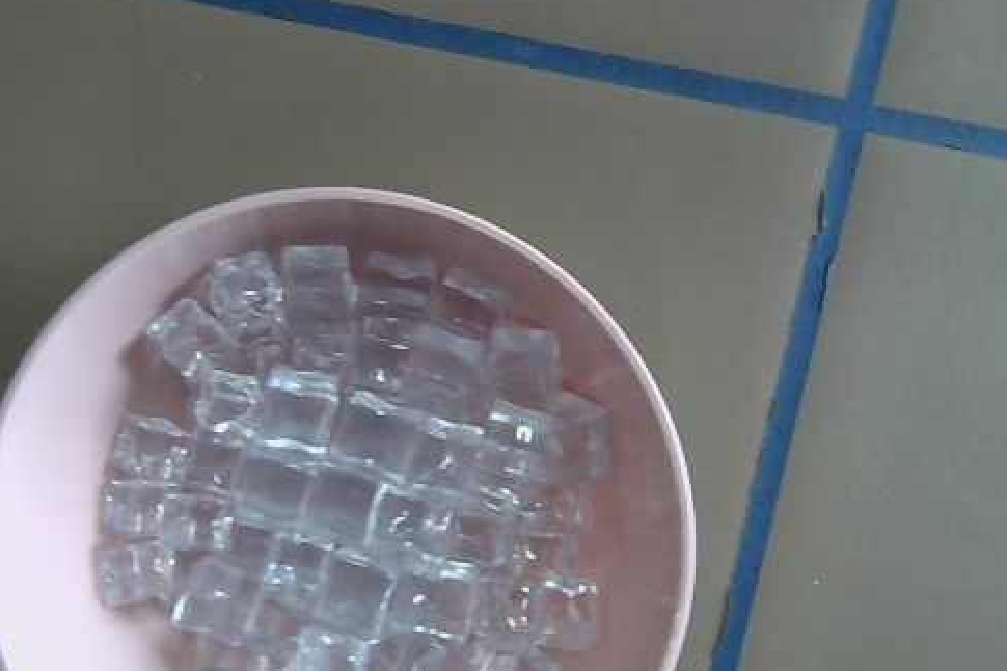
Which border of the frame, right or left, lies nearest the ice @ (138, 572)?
Left.
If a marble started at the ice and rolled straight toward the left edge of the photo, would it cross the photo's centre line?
No.
